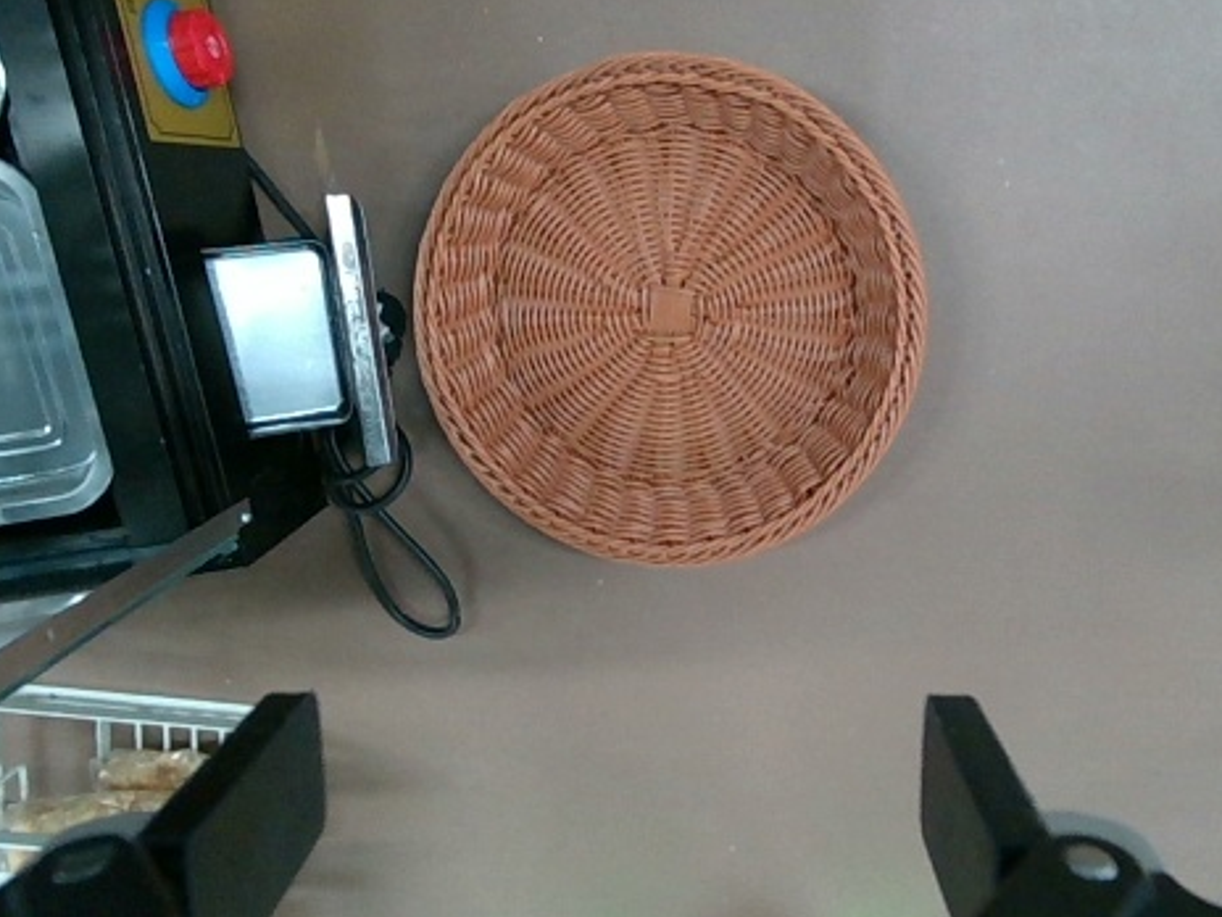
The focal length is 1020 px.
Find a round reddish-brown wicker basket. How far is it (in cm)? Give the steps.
Pixel: (675, 301)
Opposite edges: (417, 308), (925, 308)
Apparent size = 925 - 417 = 508 px
True size ≈ 28.9 cm
Depth = focal length · true size / apparent size = 1020 · 28.9 / 508 = 58.0 cm
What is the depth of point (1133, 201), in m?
0.611
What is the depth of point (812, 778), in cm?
69.1
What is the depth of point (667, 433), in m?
0.634
